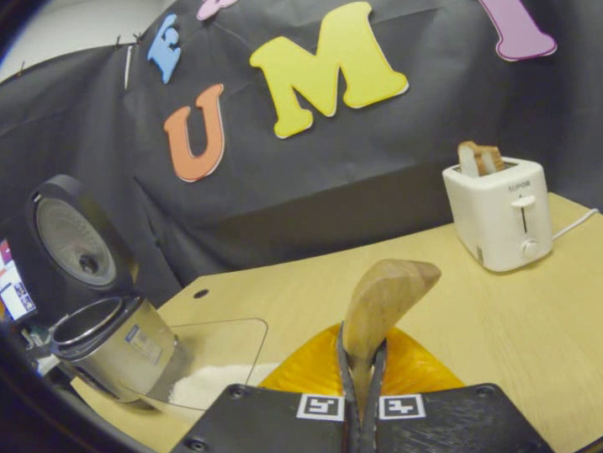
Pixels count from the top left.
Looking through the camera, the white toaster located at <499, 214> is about 319 millimeters away.
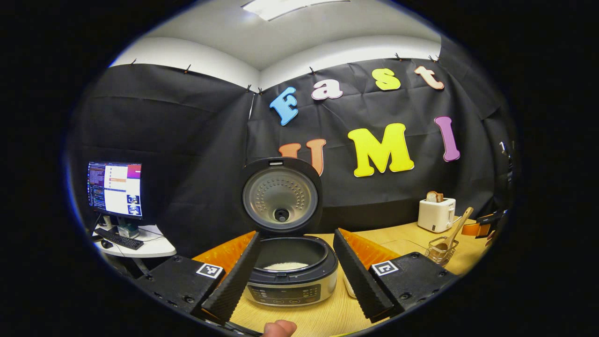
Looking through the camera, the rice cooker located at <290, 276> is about 180 millimeters away.
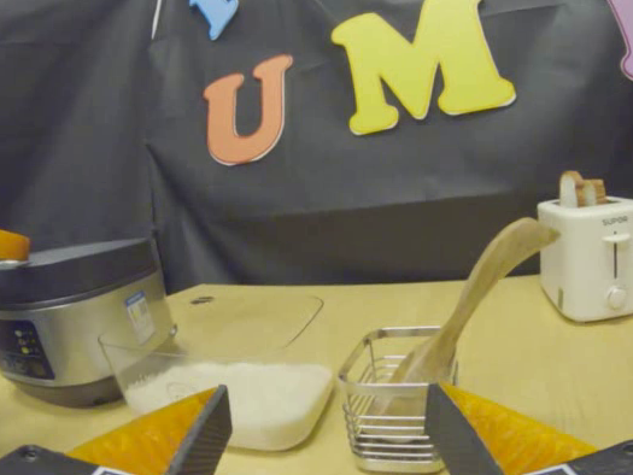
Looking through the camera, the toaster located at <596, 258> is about 401 millimeters away.
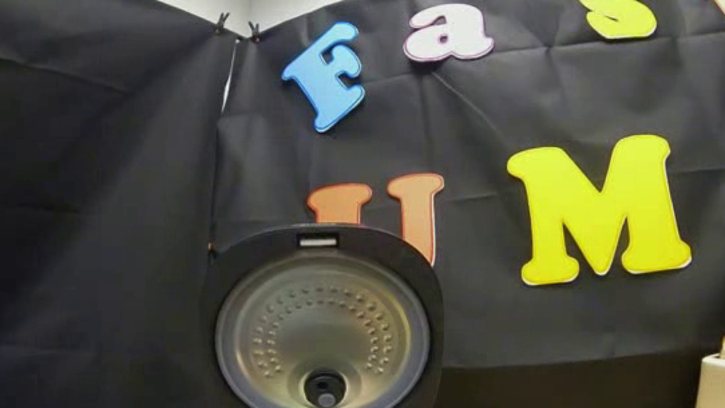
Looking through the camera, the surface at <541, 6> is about 870 millimeters away.
